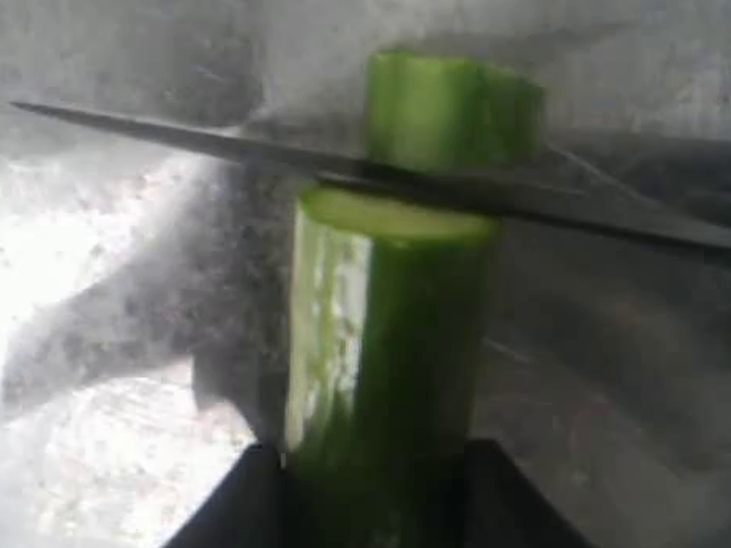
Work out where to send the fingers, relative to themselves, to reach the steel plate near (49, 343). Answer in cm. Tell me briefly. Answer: Move the gripper 5.3 cm left, 1.9 cm up and 1.7 cm forward.
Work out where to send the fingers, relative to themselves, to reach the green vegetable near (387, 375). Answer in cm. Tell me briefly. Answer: Move the gripper 0.1 cm right, 3.0 cm up and 1.7 cm back.
